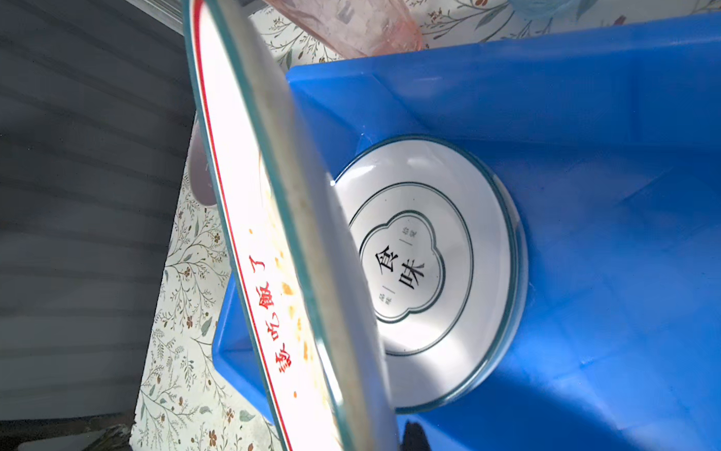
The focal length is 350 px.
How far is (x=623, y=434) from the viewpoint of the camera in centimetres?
17.6

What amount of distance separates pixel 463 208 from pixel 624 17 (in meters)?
0.162

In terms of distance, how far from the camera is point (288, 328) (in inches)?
7.23

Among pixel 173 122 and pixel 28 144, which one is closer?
pixel 28 144

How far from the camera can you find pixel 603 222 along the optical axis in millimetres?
204

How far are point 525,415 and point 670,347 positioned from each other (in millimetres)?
92

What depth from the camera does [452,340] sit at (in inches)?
9.22

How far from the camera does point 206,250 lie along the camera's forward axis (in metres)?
0.546

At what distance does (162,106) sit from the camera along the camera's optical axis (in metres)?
0.679

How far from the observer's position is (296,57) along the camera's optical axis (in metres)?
0.483

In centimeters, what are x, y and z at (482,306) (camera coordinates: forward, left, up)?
(22.1, -8.1, -5.0)

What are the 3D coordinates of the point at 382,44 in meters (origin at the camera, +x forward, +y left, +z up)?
(0.307, -0.020, 0.146)

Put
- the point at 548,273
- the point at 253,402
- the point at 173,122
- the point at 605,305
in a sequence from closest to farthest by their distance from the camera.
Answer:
the point at 605,305
the point at 548,273
the point at 253,402
the point at 173,122

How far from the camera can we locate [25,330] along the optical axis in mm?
556

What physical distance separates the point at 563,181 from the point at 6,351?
743 millimetres

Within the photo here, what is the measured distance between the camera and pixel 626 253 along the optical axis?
0.193m

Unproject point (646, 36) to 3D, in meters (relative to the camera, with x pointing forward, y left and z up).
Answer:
(0.132, -0.115, 0.071)

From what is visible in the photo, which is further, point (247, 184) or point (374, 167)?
point (374, 167)

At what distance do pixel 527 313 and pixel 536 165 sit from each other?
0.099 m

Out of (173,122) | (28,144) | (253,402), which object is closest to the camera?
(253,402)

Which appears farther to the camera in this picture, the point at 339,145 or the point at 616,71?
the point at 339,145

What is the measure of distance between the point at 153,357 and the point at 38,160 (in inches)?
12.68

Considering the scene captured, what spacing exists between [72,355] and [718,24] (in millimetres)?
802
